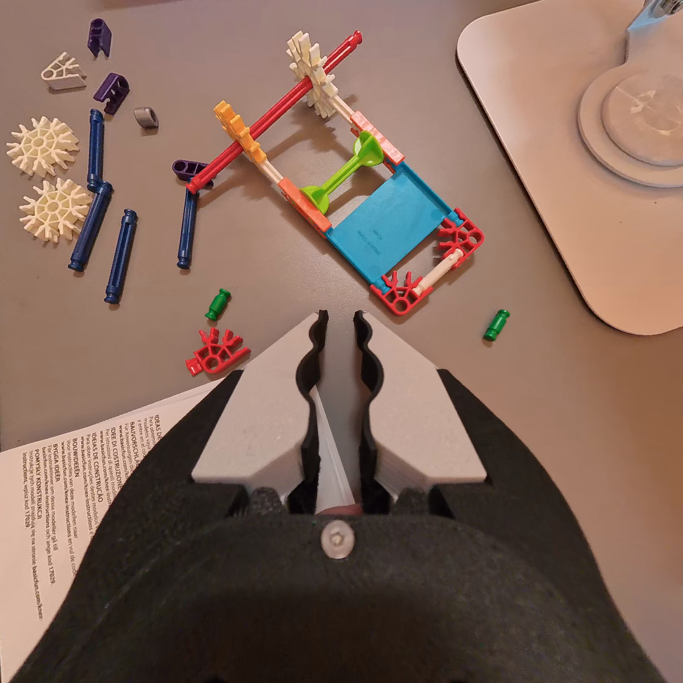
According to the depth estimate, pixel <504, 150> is 17.5 cm from the camera.
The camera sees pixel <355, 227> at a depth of 15.9 cm.
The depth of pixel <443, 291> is 15.8 cm.
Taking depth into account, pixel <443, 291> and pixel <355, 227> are 6.0 cm apart.
